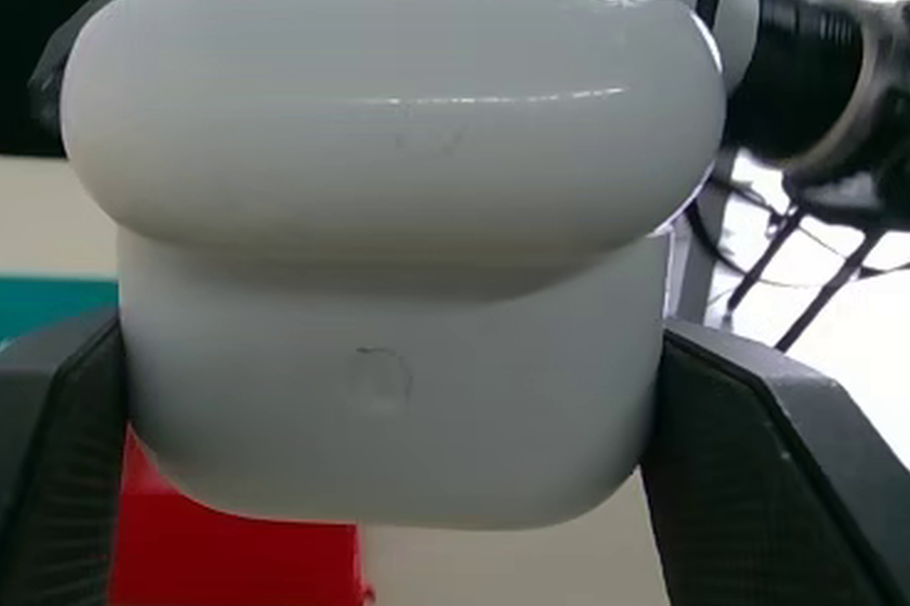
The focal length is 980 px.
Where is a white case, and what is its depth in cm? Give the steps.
Pixel: (389, 253)
Edge pixels: (120, 256), (667, 252)
Span in pixels = √((667 − 120)² + (256 − 252)²) = 547 px
Real span ≈ 4.9 cm
Distance = focal length × real span / span in pixels = 980 × 4.9 / 547 = 8.8 cm
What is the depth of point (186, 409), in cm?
9.1
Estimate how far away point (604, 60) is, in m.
0.07
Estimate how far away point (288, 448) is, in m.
0.09
